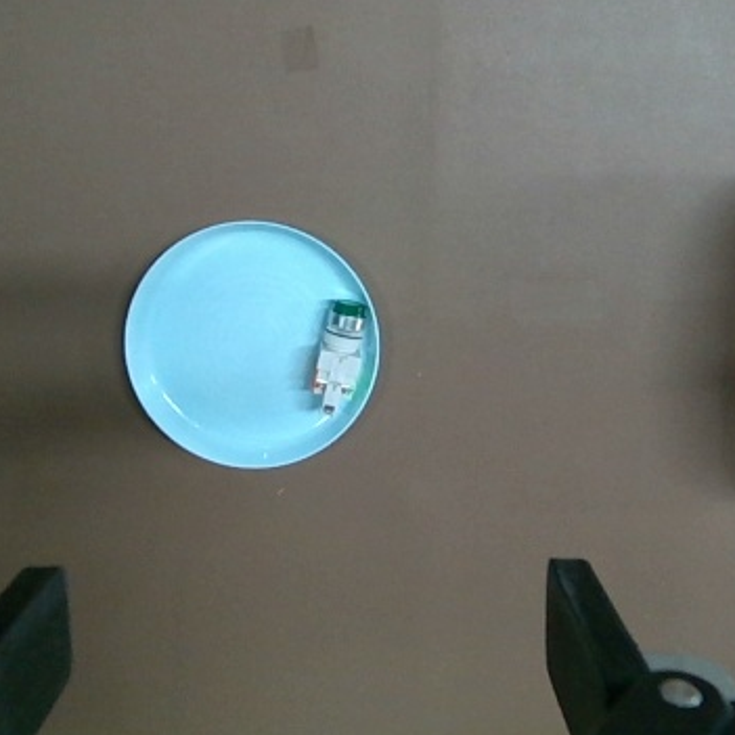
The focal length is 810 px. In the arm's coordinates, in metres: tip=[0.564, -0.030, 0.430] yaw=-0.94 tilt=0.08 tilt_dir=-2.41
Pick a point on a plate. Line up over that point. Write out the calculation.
Plate: pixel (254, 342)
Where the gripper would land: (344, 262)
Error right in the picture ≈ -0.069 m
Error up in the picture ≈ -0.060 m
Picture right, in the arm's axes = (cos(yaw), sin(yaw)) = (cos(-0.94), sin(-0.94)) = (0.590, -0.808)
Picture up, in the arm's axes = (-sin(yaw), cos(yaw)) = (0.808, 0.590)
Move = error right × picture right + error up × picture up = -0.069 × (0.590, -0.808) + (-0.060) × (0.808, 0.590) = (-0.089, 0.020) m
Target = tip + move = (0.564, -0.030) + (-0.089, 0.020) = (0.475, -0.010) m
Distance to move = √((-0.089)² + 0.020²) = 0.091 m
Lined up already (within 0.02 m)? 0.091 ≥ 0.02, so no
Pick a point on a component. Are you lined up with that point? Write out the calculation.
Component: pixel (342, 359)
Where the gripper would land: (344, 262)
Error right in the picture ≈ -0.003 m
Error up in the picture ≈ -0.066 m
Picture right, in the arm's axes = (cos(yaw), sin(yaw)) = (cos(-0.94), sin(-0.94)) = (0.590, -0.808)
Picture up, in the arm's axes = (-sin(yaw), cos(yaw)) = (0.808, 0.590)
Move = error right × picture right + error up × picture up = -0.003 × (0.590, -0.808) + (-0.066) × (0.808, 0.590) = (-0.055, -0.037) m
Target = tip + move = (0.564, -0.030) + (-0.055, -0.037) = (0.509, -0.067) m
Distance to move = √((-0.055)² + (-0.037)²) = 0.066 m
Lined up (within 0.02 m)? 0.066 ≥ 0.02, so no
